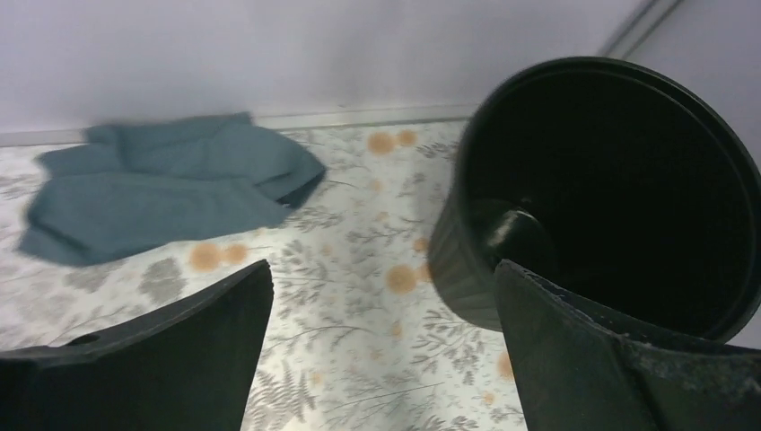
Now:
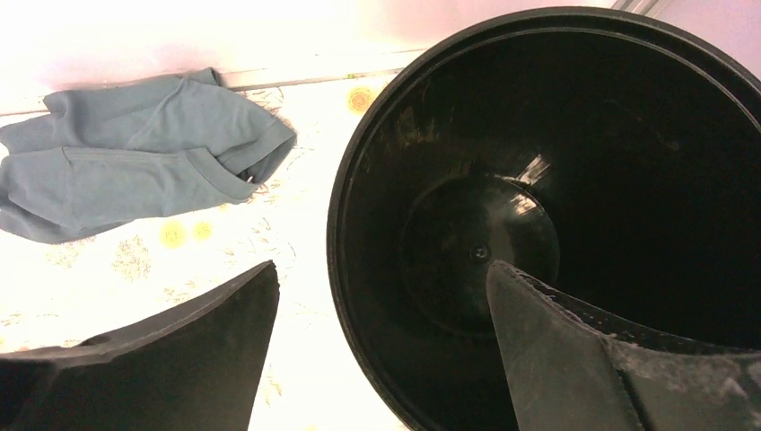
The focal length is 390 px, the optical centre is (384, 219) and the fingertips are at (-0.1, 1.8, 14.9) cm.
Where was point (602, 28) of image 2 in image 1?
[598, 68]
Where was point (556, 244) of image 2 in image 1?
[554, 253]
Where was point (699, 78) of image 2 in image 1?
[670, 103]
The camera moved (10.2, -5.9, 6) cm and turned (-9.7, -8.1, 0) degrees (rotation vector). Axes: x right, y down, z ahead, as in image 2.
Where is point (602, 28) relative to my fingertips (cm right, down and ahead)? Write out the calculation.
Match in image 1: (598, 68)
Lens distortion: small
Corrected for the turn = (598, 68) rotated by (9.7, 8.1, 0) degrees = (702, -35)
Disparity in x = 702 - 602 = 100 px
Pixels from centre = 702 - 384 = 318 px
Depth = (focal length * move right - pixels from centre * move ahead) / disparity = (390 * 10.2 - 318 * 6) / 100 = (3978 - 1908) / 100 = 2070 / 100 = 20.7 cm
Right of the camera ~ 11.8 cm
Down from the camera ~ -10.3 cm
From the fingertips = (right, down, depth) - fingertips = (11.8, -10.3, 20.7) - (-0.1, 1.8, 14.9) = (11.9, -12.1, 5.8) cm
Between the fingers? no
